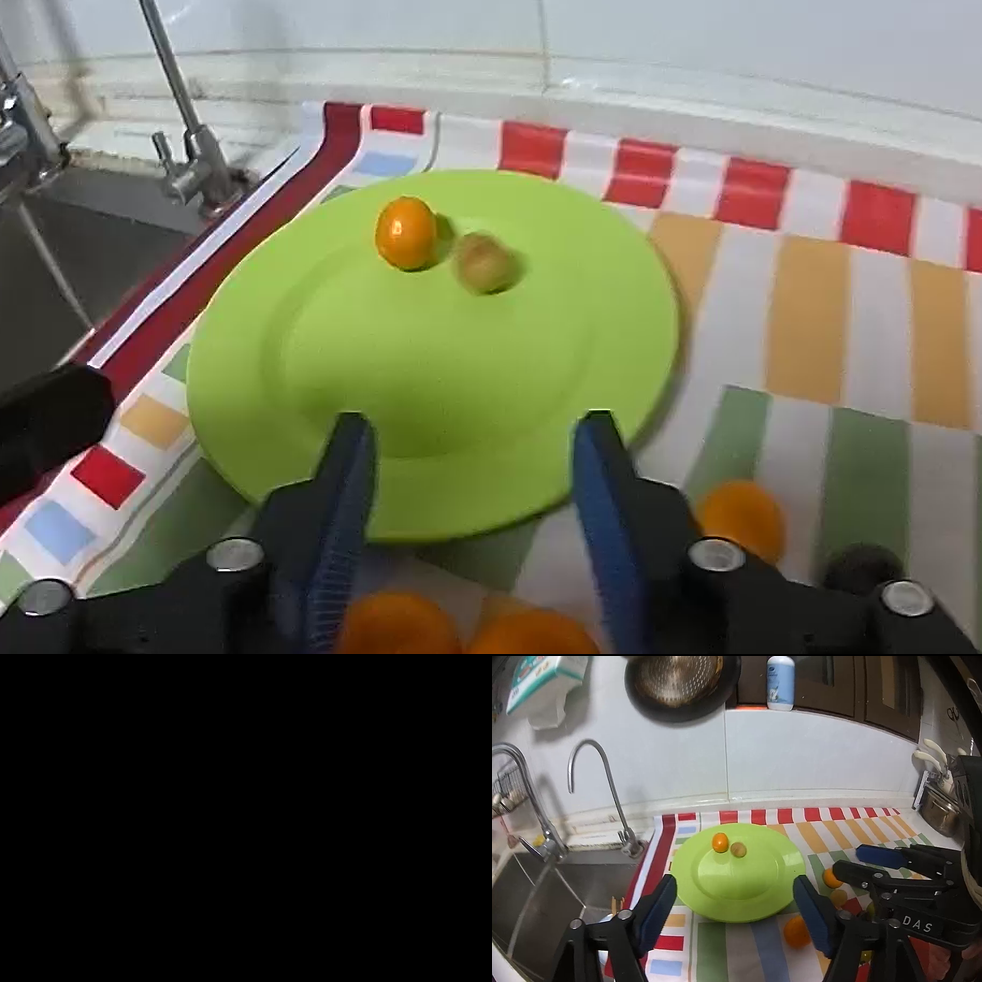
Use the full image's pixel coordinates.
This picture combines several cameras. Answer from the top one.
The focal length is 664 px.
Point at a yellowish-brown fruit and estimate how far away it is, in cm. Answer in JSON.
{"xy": [483, 259], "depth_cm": 30.9}
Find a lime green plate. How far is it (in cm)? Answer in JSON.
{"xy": [444, 375], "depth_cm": 27.7}
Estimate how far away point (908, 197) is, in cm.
30.7
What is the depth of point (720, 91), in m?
0.344
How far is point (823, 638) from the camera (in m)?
0.060
